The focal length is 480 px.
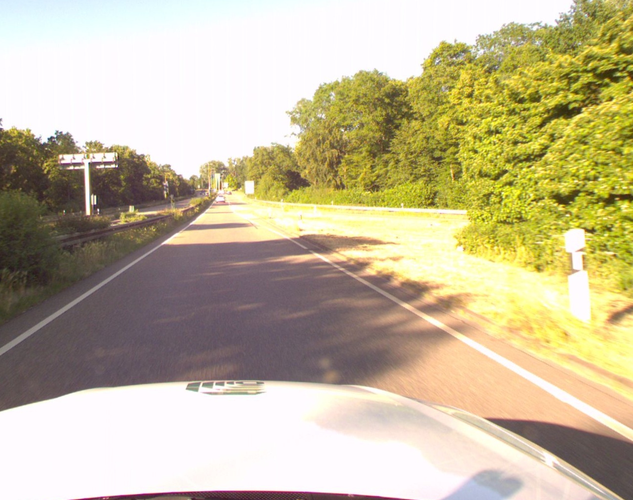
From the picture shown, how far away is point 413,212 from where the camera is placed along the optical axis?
50292 millimetres

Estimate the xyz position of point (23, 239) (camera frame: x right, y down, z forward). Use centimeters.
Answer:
(-505, -14, 745)

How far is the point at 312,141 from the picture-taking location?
7572 cm

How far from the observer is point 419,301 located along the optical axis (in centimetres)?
770

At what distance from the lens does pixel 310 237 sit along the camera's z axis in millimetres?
19167

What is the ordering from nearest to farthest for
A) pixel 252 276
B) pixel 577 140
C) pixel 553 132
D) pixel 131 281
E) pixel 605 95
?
pixel 131 281 < pixel 252 276 < pixel 577 140 < pixel 605 95 < pixel 553 132

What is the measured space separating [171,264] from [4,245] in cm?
472

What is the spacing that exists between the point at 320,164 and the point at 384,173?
9.50 metres

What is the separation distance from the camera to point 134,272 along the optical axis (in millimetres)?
10133

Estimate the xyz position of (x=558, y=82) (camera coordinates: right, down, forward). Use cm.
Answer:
(586, -420, 1311)

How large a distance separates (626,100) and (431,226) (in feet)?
86.7

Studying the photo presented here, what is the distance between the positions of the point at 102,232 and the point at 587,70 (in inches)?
551

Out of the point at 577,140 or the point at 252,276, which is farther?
the point at 577,140

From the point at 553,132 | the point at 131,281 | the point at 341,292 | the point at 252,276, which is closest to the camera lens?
the point at 341,292

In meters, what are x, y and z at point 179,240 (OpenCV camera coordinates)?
(-5.63, -0.34, 18.81)

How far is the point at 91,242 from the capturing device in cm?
1245

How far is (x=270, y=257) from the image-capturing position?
13.0 meters

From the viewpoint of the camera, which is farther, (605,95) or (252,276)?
(605,95)

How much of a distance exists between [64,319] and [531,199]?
12425 millimetres

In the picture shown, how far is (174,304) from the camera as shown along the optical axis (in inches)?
279

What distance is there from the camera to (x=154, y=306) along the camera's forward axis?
6.85m

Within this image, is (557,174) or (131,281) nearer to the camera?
(131,281)

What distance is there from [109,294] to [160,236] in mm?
13577
